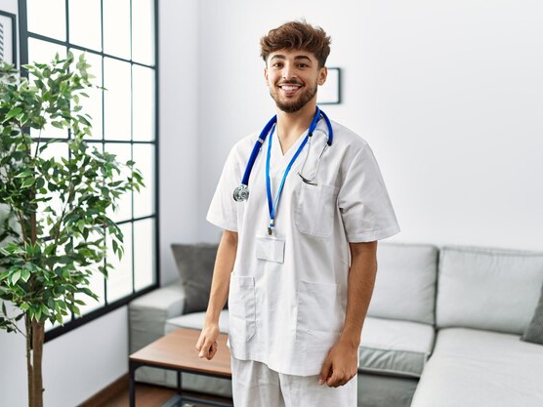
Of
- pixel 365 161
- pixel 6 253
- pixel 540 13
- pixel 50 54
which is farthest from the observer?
pixel 540 13

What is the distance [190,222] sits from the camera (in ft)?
12.9

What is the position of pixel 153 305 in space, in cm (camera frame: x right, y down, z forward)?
(-65, 56, 318)

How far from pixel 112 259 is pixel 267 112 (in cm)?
139

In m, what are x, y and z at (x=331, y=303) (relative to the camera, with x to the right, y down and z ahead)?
(0.16, 0.26, 1.51)

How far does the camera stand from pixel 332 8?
140 inches

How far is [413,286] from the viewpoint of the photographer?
3218mm

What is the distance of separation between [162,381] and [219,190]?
5.99 ft

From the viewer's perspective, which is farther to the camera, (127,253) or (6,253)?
(127,253)

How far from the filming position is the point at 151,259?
11.6 feet

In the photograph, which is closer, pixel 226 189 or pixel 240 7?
pixel 226 189

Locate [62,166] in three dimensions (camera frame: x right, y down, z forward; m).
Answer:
(-0.78, -0.14, 2.16)

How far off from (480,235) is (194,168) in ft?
6.19

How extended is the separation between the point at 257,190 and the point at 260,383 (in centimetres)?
53

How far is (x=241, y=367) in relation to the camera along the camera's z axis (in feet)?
5.24

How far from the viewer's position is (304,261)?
4.95 feet

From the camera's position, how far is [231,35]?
3.82 meters

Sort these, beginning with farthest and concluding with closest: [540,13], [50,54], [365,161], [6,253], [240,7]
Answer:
1. [240,7]
2. [540,13]
3. [50,54]
4. [6,253]
5. [365,161]

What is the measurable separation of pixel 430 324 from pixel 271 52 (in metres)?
2.15

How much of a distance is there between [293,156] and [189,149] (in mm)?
2389

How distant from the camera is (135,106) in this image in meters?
3.27

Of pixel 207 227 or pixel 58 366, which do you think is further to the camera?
pixel 207 227

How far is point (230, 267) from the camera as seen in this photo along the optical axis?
170 cm
